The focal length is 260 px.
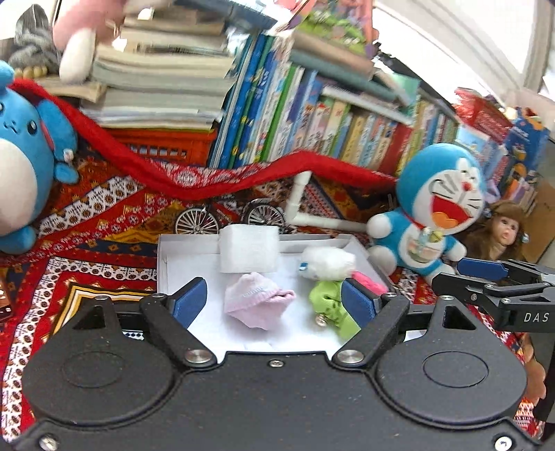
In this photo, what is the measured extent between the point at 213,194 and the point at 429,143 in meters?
0.514

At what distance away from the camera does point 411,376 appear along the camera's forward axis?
0.156 ft

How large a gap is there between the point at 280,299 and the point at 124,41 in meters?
0.388

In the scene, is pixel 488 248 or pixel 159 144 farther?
pixel 488 248

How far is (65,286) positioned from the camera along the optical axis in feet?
0.704

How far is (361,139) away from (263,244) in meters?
0.310

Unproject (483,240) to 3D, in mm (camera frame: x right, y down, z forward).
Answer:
(439, 45, 419)

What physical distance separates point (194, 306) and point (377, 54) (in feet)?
1.816

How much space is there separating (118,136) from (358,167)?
0.372 metres

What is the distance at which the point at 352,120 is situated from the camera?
447mm

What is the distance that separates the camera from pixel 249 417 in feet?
0.132

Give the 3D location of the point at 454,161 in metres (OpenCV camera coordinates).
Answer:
(0.268, -0.087, 0.316)

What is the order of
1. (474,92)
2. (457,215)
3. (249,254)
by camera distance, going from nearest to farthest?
(249,254) < (457,215) < (474,92)

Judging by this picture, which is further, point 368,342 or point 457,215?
point 457,215

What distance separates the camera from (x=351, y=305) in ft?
0.413

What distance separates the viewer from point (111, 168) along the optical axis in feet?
1.050

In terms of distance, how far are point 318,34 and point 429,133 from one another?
0.348 metres

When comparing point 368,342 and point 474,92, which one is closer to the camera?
point 368,342

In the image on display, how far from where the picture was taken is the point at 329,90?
0.382 m

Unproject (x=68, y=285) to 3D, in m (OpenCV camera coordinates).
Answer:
(-0.237, 0.075, 0.218)

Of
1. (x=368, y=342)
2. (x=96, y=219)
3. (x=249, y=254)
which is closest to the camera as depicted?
(x=368, y=342)

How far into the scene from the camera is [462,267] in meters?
0.226

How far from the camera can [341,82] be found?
15.11 inches
